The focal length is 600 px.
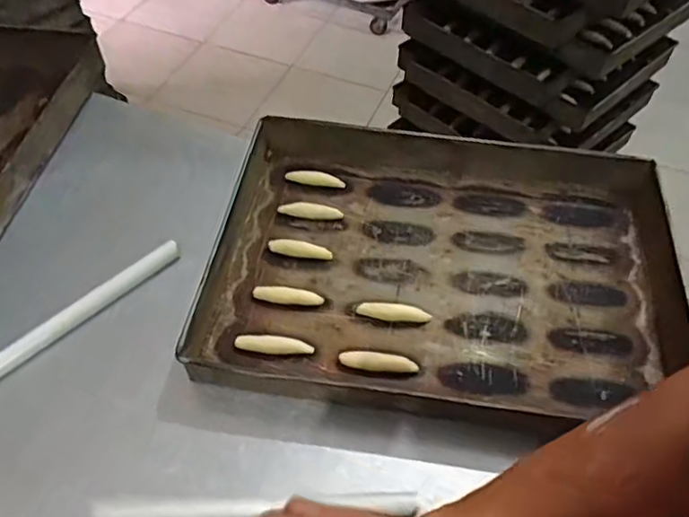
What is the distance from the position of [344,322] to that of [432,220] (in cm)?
18.6

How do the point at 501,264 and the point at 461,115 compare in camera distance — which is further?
the point at 461,115

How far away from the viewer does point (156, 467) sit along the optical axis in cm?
54.8

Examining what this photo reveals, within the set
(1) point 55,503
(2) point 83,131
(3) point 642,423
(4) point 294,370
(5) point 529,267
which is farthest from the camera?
(2) point 83,131

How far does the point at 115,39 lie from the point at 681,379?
2132mm

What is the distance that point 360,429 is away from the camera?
0.59m

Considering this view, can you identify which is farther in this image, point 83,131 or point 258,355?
point 83,131

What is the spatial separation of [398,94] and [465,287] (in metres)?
0.86

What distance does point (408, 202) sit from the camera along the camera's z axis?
0.77 metres

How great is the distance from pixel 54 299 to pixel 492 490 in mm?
545

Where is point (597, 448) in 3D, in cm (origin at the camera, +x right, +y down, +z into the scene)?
(17.4, 13.0, 40.9)

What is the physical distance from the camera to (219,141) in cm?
80.5

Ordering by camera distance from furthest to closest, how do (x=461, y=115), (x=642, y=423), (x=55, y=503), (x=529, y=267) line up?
(x=461, y=115) > (x=529, y=267) > (x=55, y=503) > (x=642, y=423)

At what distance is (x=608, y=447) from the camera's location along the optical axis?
1.330ft

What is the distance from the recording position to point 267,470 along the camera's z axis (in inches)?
22.06

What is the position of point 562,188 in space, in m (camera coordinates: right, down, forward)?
(0.284, -0.091, 0.779)

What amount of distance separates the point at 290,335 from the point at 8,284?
13.45 inches

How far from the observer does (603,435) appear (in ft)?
1.34

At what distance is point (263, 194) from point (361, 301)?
199 mm

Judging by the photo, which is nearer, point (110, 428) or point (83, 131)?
point (110, 428)

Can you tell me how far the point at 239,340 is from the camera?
63.3cm

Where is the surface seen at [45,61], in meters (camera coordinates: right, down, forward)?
(-0.447, -0.294, 0.892)

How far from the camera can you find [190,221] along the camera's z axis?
76.4 centimetres
